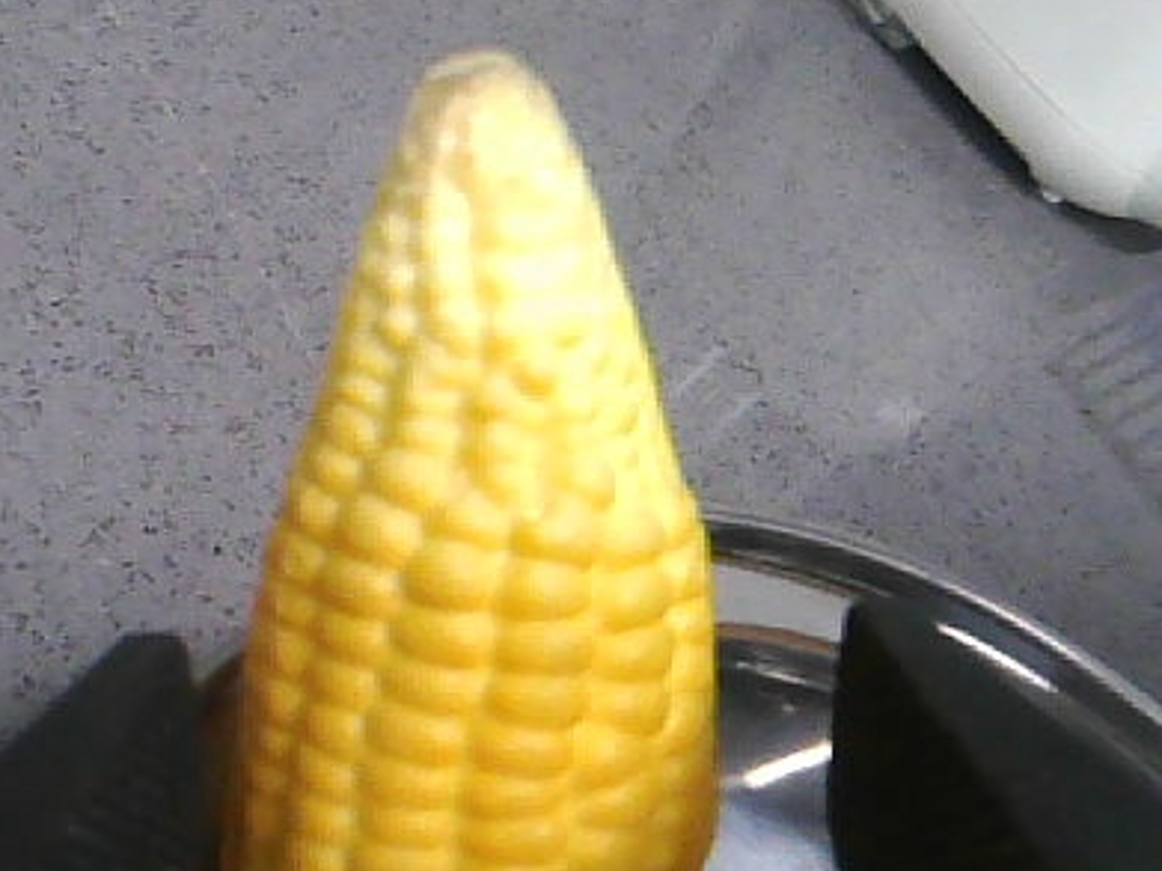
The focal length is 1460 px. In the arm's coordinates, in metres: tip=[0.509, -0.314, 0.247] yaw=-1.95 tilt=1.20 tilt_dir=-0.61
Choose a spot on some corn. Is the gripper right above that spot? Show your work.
Corn: at (474, 792)
Spot straight below the gripper: (517, 717)
Error right in the image ~ -0.011 m
Error up in the image ~ -0.014 m
Image right, in the arm's axes = (cos(yaw), sin(yaw)) = (cos(-1.95), sin(-1.95)) = (-0.370, -0.929)
Image up, in the arm's axes = (-sin(yaw), cos(yaw)) = (0.929, -0.370)
Move = error right * image right + error up * image up = -0.011 * (-0.370, -0.929) + (-0.014) * (0.929, -0.370) = (-0.009, 0.015) m
Goal = tip + move = (0.509, -0.314) + (-0.009, 0.015) = (0.500, -0.299) m
Distance to move = sqrt((-0.009)**2 + 0.015**2) = 0.017 m
Lined up (within 0.02 m)? 0.017 < 0.02, so yes
